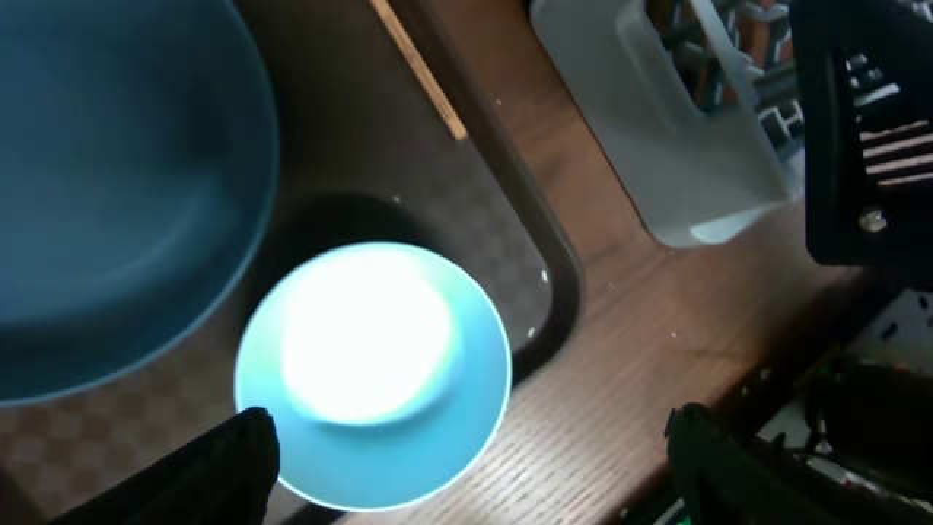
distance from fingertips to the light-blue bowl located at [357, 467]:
15.9 centimeters
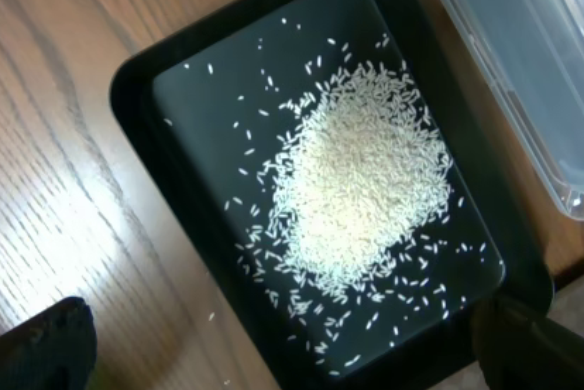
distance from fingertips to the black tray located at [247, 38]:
23.1 centimeters
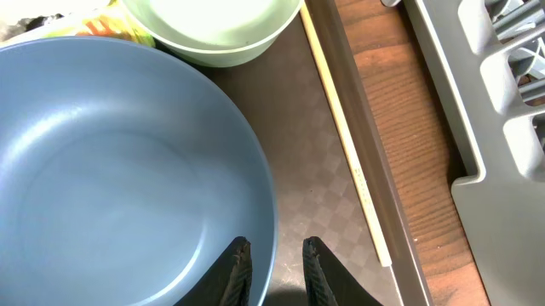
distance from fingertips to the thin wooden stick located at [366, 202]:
12.6 centimeters
